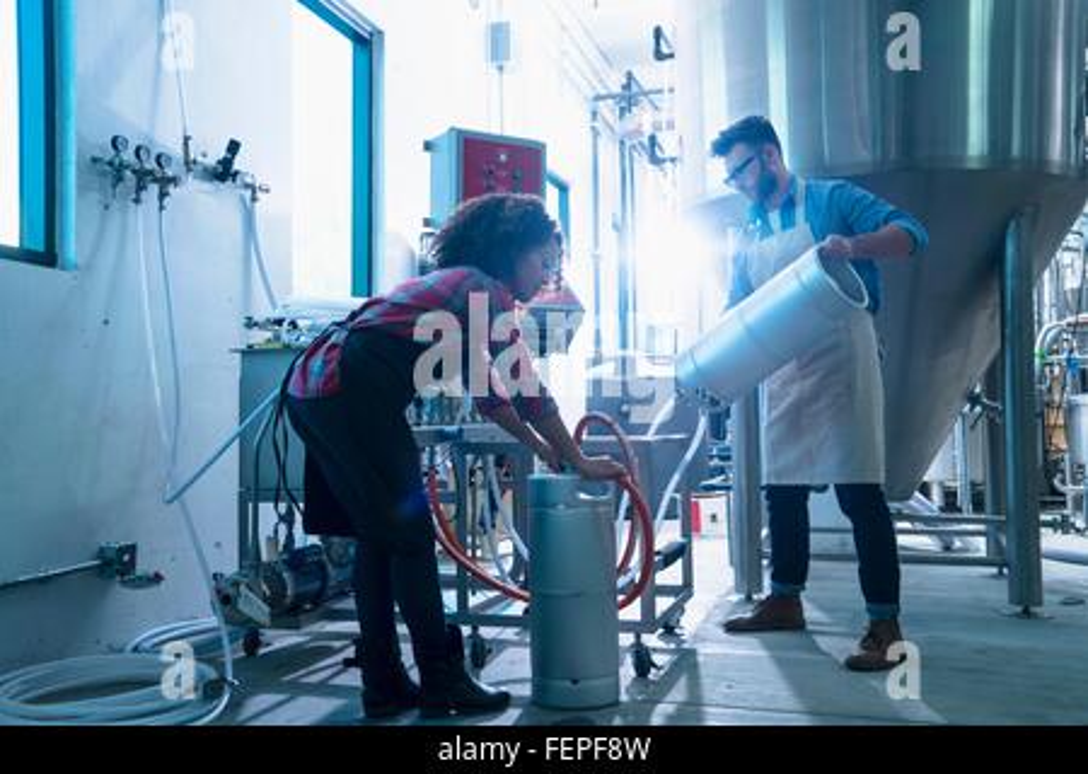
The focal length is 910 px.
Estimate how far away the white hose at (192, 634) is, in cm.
199.2
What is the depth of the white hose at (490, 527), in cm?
222.1
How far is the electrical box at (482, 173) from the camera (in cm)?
268.7
